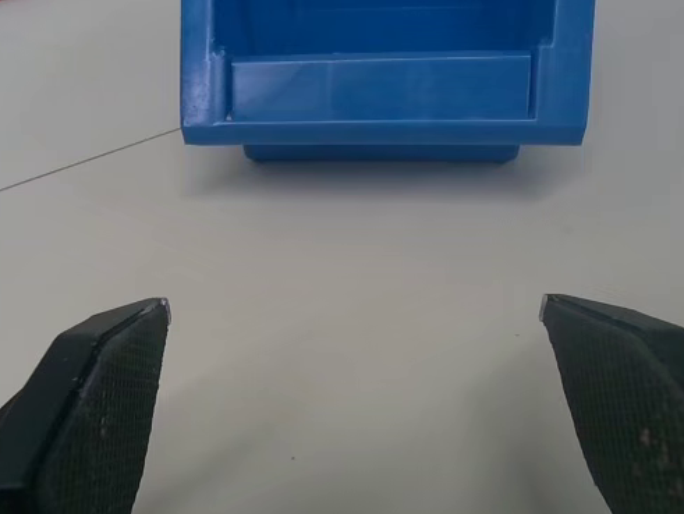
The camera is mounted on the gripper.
For this image, determine the depth of the point at (236, 400). Report lengths in m. Just the number.

0.123

Is it the point at (130, 124) or the point at (291, 102) that's closer to the camera?

point at (291, 102)

From where this photo was taken, how far away is the point at (262, 486) in m? Just the number.

0.111

Which is at less depth: the point at (368, 272) or the point at (187, 159)?

point at (368, 272)

Say whether the point at (493, 206) is located less than 0.3 meters from the camera that shot this.

yes

